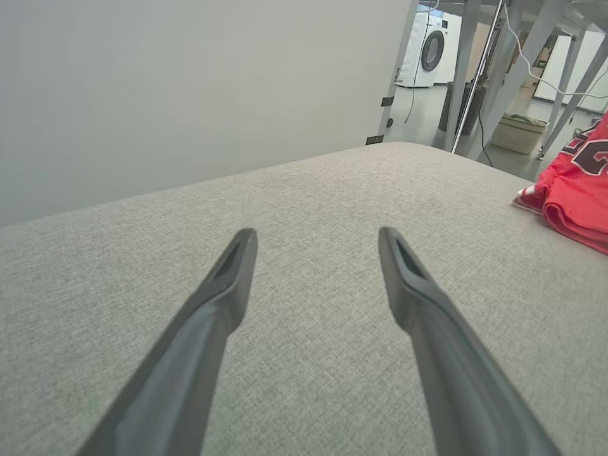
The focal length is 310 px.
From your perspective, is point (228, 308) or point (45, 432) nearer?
point (228, 308)

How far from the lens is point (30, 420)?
11.2 centimetres

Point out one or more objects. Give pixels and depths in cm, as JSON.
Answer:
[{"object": "basket", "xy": [518, 132], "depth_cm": 173.0}, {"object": "grey fabric counter", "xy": [91, 285], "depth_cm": 17.2}, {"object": "washing machine", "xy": [429, 50], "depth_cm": 233.7}]

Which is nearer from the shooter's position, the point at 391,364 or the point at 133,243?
the point at 391,364

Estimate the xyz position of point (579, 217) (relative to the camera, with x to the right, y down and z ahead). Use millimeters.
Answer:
(274, -10, 297)

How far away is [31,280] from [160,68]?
1.153ft

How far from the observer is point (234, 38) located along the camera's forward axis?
45.2cm

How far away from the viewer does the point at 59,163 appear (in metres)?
0.402

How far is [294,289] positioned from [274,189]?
0.146 meters

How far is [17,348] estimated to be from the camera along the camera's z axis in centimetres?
13.6

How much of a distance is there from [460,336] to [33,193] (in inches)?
20.43

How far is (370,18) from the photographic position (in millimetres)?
578

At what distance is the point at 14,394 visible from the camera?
0.390 feet

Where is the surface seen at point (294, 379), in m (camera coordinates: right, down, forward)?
(-0.004, 0.068, 0.139)

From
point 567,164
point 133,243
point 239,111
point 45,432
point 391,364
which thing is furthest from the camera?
point 239,111

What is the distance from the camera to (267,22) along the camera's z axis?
1.535ft

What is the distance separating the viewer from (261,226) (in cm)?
24.2

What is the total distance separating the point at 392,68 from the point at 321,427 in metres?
0.741
